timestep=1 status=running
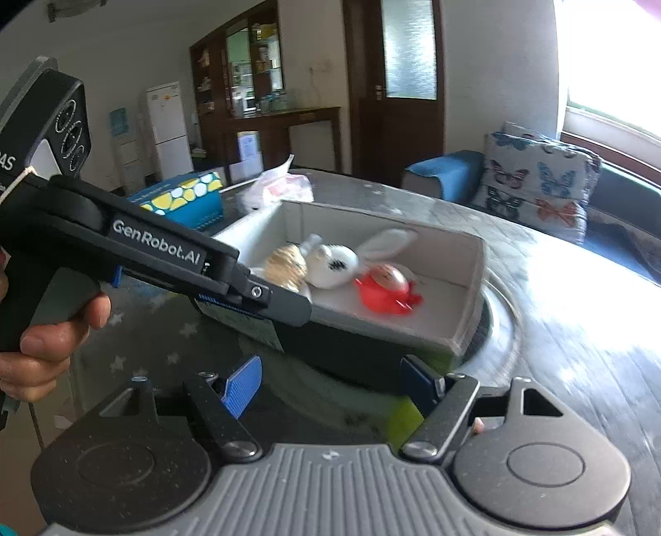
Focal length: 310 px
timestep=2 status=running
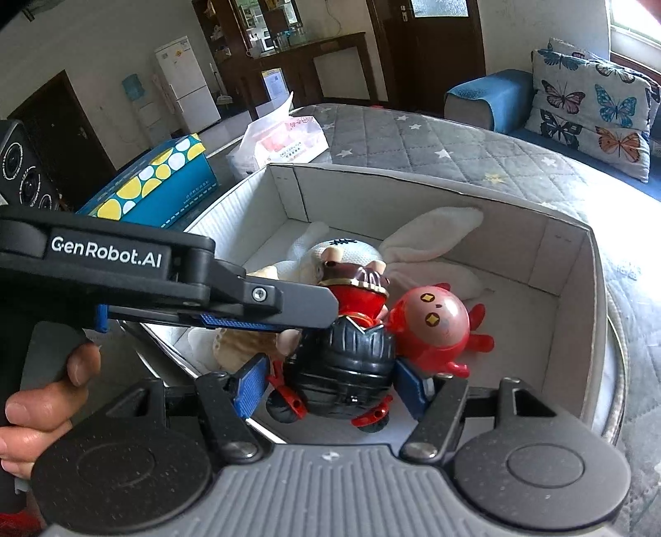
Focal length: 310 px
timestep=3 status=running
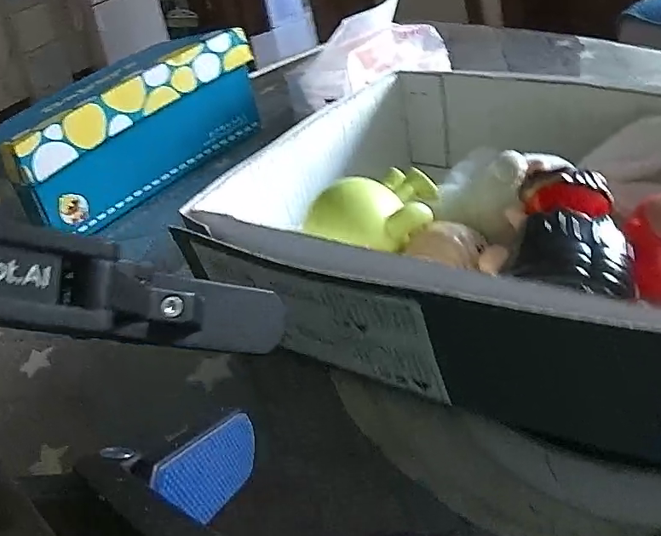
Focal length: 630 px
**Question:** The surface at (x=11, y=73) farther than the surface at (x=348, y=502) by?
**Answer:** 3753 mm.

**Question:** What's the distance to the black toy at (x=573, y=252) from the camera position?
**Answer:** 221 mm.

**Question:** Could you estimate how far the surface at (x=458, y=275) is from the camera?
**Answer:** 200 mm.

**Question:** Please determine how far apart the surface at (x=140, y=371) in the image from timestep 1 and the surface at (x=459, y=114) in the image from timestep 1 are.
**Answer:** 2121 mm.

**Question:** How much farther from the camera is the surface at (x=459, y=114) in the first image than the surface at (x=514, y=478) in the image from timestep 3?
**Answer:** 1442 mm.

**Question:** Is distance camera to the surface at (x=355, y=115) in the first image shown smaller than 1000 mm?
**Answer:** No.

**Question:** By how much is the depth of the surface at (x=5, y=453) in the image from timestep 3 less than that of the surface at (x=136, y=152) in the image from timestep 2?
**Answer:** 3096 mm.

